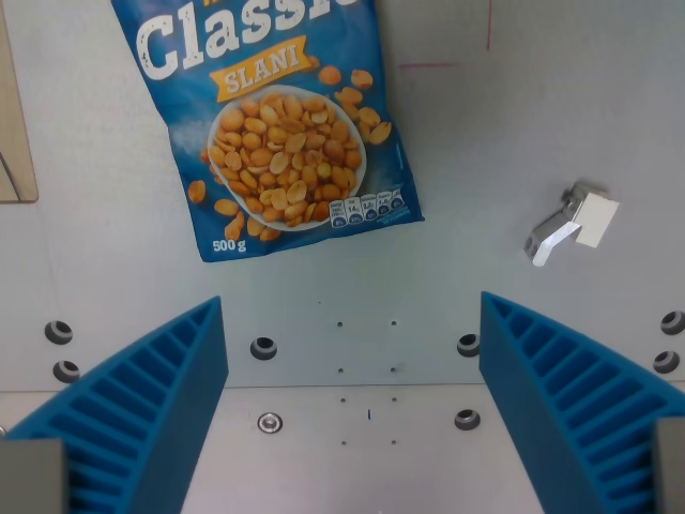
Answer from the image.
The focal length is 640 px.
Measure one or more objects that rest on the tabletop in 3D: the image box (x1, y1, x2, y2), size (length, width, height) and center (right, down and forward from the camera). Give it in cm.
metal latch: [523, 182, 619, 267]; [5.6, 3.1, 1.9]; [13.6, -1.7, 39.0] cm

